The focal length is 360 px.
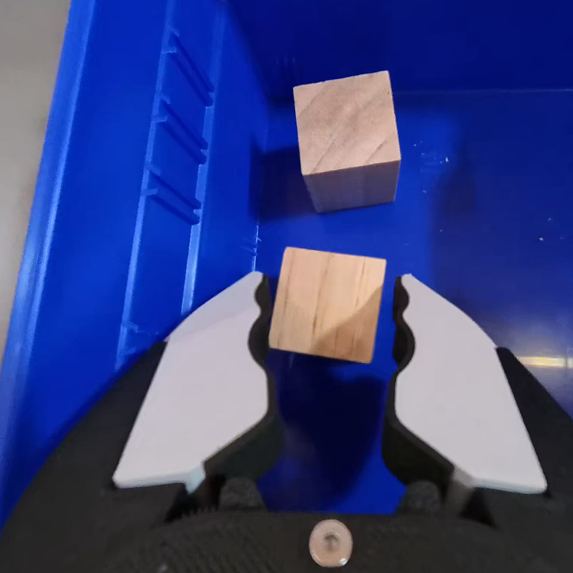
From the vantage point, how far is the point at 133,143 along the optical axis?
0.108 metres

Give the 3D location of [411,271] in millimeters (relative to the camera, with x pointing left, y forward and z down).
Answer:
(-60, 162, -6)

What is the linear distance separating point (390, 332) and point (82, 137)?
13.0cm

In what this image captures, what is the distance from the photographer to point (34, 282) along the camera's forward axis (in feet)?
0.278

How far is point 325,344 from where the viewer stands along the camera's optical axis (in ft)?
0.414

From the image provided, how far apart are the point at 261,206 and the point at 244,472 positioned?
0.137 m

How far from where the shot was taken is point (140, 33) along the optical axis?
0.359 ft

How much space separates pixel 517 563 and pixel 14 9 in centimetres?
35.0

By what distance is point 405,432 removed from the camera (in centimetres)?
6.7

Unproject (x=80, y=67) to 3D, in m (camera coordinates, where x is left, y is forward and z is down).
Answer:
(0.047, 0.093, -0.050)

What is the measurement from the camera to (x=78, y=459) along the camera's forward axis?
7.0 cm

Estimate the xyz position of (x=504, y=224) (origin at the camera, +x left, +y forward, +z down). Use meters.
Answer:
(-0.103, 0.155, -0.028)

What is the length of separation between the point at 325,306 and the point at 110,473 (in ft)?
0.265

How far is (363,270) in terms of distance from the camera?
12.8 cm

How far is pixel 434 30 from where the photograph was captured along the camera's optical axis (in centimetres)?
14.5

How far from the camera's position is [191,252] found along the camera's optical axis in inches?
5.22

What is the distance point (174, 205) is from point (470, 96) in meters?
0.152
